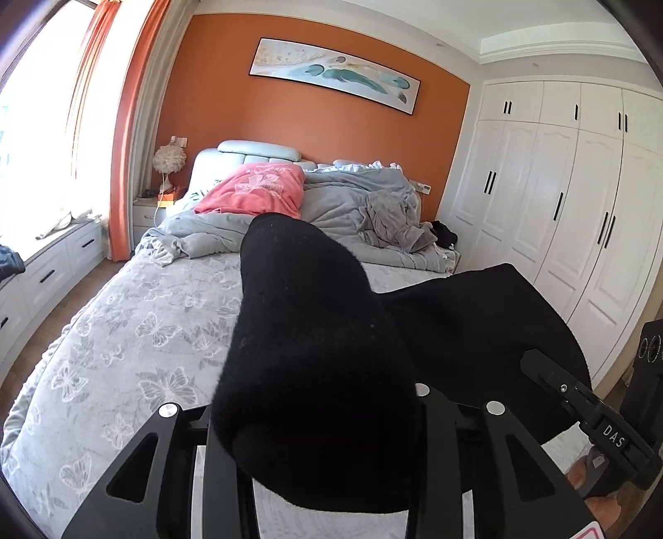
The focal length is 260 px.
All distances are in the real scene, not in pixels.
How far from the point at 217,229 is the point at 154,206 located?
0.985 m

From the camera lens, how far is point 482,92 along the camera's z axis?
172.1 centimetres

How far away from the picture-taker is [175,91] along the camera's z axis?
1415mm

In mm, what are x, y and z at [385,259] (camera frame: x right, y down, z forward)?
(282, -103, 1367)

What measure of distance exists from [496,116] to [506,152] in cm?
42.1

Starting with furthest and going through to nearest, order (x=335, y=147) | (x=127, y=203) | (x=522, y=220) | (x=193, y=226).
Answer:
(x=335, y=147)
(x=522, y=220)
(x=127, y=203)
(x=193, y=226)

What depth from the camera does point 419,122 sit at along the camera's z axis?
1893 mm

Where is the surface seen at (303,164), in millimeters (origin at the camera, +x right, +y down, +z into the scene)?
(-217, -822, 1713)

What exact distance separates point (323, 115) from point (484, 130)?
4.920 ft

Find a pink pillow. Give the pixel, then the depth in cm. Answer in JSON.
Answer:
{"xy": [257, 191], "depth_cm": 124.0}

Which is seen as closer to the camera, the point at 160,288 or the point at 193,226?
the point at 160,288

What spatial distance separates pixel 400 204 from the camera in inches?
58.07

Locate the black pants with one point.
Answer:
(315, 315)

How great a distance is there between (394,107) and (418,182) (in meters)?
0.732

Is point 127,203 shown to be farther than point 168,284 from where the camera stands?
Yes

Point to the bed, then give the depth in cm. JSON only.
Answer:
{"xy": [137, 332], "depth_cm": 50.8}

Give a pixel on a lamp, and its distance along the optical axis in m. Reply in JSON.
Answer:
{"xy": [168, 166], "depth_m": 1.541}

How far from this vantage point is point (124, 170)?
1176 millimetres

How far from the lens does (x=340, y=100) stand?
171.2 cm

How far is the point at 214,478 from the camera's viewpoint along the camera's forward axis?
1.63 inches

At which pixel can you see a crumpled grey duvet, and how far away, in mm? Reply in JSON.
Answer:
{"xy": [356, 199], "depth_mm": 1552}

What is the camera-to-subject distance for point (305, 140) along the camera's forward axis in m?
1.824
